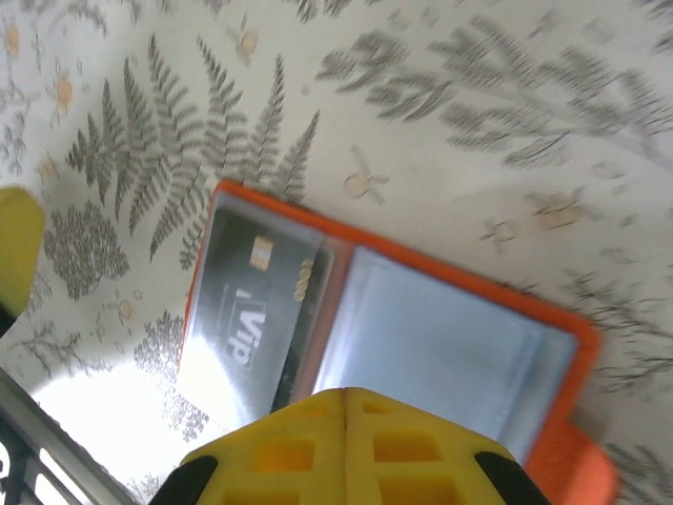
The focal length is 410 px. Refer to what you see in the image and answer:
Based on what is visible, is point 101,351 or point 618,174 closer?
point 618,174

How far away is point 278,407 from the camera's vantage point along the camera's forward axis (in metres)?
0.157

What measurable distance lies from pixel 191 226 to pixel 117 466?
0.498ft

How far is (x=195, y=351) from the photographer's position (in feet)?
0.585

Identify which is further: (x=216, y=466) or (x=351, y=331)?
(x=351, y=331)

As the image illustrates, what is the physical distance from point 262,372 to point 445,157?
104mm

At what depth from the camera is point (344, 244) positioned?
14.1 centimetres

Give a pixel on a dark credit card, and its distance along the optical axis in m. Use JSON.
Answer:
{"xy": [247, 305], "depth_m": 0.158}

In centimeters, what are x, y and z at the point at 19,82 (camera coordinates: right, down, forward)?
(-18.7, -9.9, 23.7)

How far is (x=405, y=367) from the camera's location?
133mm

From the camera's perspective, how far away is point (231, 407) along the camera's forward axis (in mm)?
171

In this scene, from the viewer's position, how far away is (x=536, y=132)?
0.118m

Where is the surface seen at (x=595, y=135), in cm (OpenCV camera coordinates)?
(7.0, -3.2, 11.1)

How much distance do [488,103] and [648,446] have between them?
10.7 cm

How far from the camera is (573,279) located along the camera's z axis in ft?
0.384

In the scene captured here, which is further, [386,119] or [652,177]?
[386,119]

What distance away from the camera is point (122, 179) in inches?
8.00

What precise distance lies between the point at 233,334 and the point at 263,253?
1.49 inches
